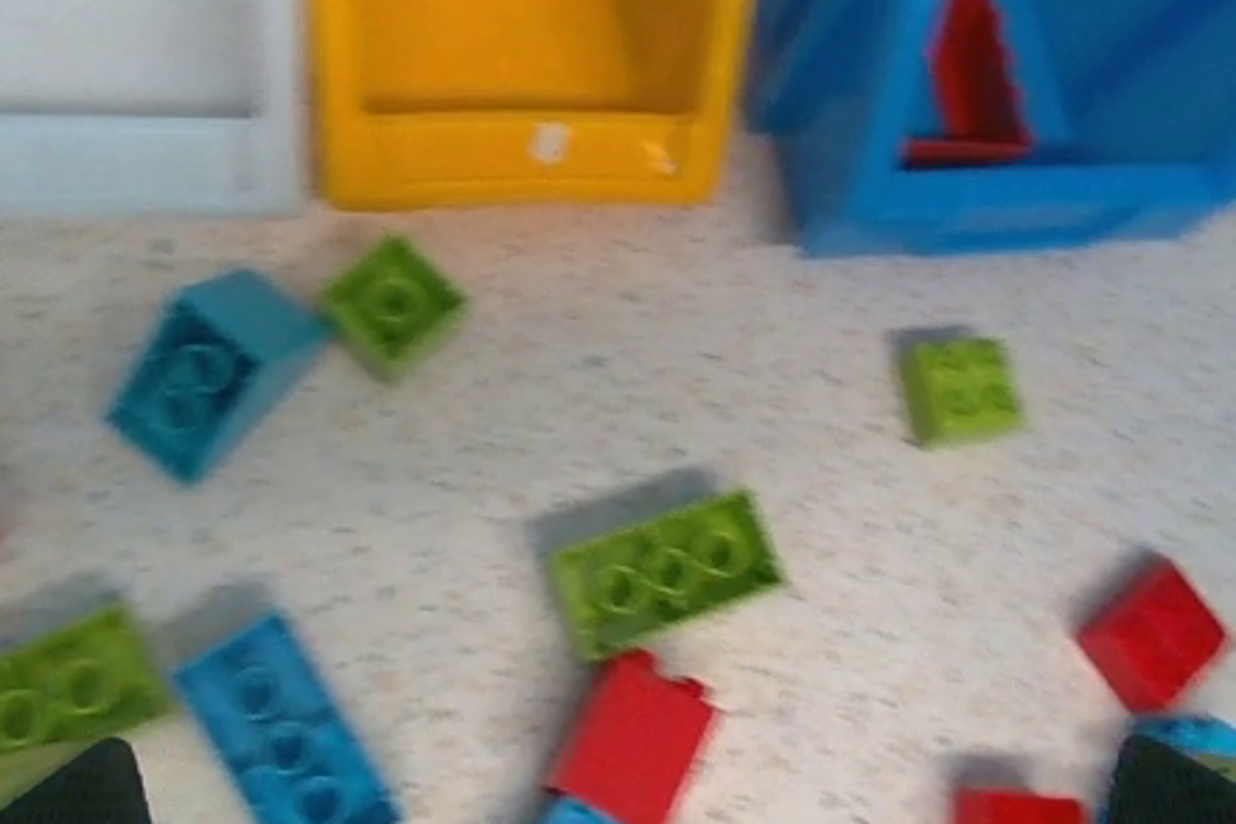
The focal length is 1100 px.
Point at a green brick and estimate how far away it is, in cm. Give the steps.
Location: (634, 581)
Opposite edges: (567, 610), (767, 537)
Apparent size = sqrt((767 - 567)^2 + (610 - 537)^2) = 213 px
Actual size: about 6.4 cm
Depth = focal length * actual size / apparent size = 1100 * 6.4 / 213 = 33.1 cm
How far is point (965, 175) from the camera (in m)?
0.337
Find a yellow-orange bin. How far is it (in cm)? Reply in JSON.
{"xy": [531, 7], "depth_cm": 38.1}
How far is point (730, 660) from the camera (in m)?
0.330
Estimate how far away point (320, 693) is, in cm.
28.2
